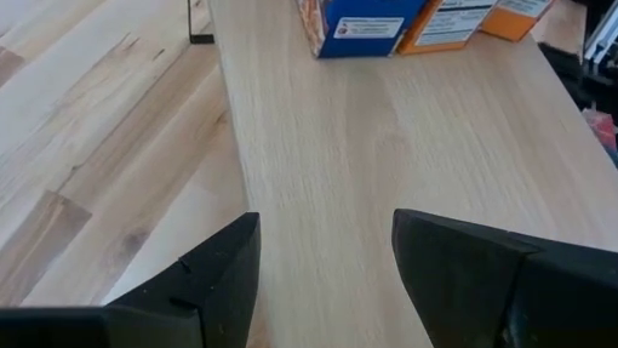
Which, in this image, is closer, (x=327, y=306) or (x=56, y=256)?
(x=327, y=306)

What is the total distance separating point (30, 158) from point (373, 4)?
0.275m

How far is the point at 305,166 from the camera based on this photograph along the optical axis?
0.172 m

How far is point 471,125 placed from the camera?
8.05 inches

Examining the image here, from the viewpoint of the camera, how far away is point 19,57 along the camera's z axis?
1.051 feet

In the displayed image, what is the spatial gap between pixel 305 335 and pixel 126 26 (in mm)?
347

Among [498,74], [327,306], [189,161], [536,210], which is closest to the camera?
[327,306]

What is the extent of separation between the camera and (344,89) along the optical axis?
195mm

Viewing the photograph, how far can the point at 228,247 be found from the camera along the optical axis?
0.080 metres

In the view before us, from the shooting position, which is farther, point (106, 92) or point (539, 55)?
point (106, 92)

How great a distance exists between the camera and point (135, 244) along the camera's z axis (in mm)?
281

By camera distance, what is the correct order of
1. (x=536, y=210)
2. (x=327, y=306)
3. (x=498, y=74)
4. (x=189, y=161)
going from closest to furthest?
(x=327, y=306), (x=536, y=210), (x=498, y=74), (x=189, y=161)

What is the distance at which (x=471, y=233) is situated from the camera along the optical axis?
7.7 cm

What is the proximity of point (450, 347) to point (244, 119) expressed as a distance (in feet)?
0.416

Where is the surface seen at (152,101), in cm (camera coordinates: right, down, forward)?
(-13.9, -6.4, 33.7)

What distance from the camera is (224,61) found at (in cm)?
18.8

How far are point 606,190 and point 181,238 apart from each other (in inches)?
10.47

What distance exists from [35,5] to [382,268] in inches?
15.55

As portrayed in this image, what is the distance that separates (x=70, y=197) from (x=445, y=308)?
0.945ft

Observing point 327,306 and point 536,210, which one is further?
point 536,210

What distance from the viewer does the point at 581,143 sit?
218 millimetres

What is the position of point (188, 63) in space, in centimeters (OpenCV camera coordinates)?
(-11.5, -10.5, 36.5)

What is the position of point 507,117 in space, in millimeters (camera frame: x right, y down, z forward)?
(106, -31, 213)
